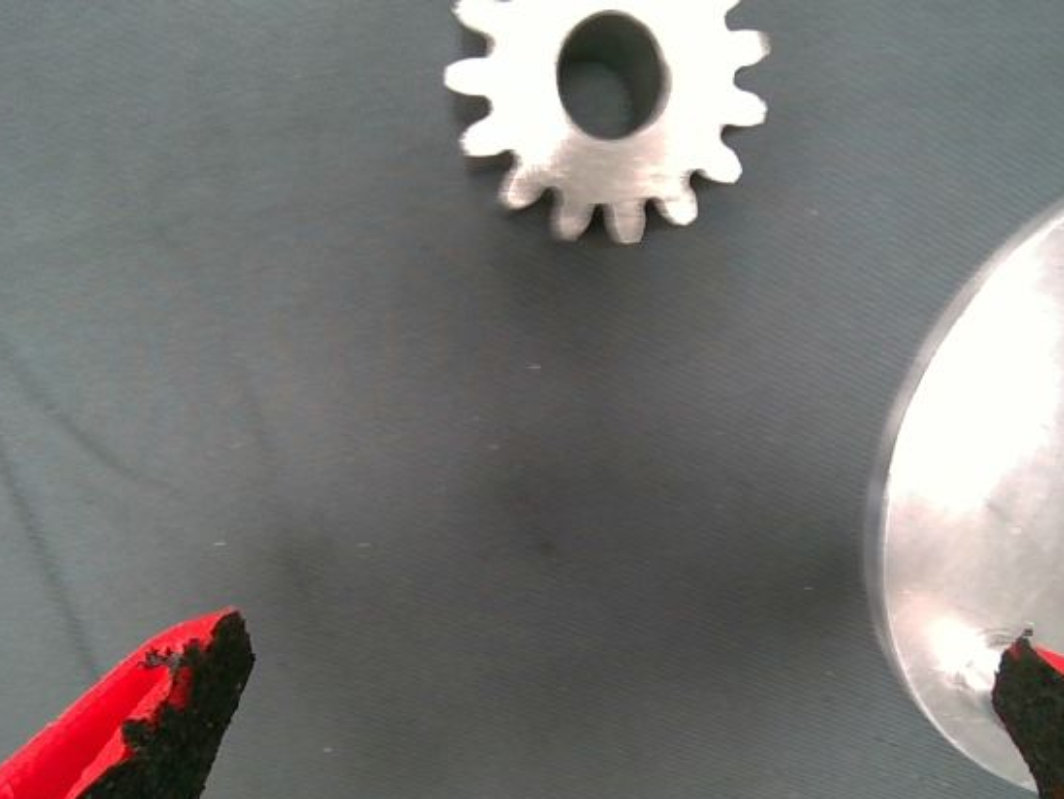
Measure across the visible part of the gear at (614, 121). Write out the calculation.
Actual span ≈ 3.8 cm
Endpoints: (479, 121), (762, 121)
Apparent span = 762 - 479 = 283 px
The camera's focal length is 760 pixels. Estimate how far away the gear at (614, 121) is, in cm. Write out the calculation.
Depth = focal length * actual span / apparent span = 760 * 3.8 / 283 = 10.2 cm
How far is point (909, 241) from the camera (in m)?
0.133
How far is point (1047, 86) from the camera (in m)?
0.129
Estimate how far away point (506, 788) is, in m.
0.156
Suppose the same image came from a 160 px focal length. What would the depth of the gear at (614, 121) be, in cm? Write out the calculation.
Depth = focal length * actual span / apparent span = 160 * 3.8 / 283 = 2.1 cm
